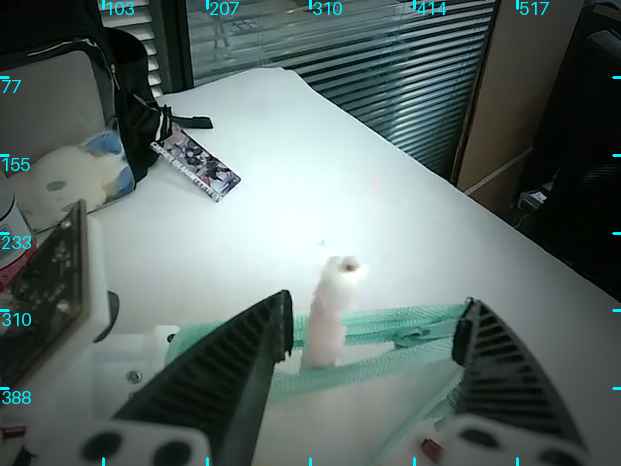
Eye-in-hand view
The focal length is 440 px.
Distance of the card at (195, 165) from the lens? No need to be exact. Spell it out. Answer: Twenty inches
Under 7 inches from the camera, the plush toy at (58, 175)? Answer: No
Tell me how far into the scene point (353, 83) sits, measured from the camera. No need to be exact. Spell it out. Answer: Thirty-seven inches
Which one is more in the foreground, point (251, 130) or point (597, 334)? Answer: Point (597, 334)
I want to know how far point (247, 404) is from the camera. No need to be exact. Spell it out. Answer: Four inches
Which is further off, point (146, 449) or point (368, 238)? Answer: Point (368, 238)
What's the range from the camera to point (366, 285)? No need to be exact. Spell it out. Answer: Eighteen inches
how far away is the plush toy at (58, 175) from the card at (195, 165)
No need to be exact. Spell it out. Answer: Six inches
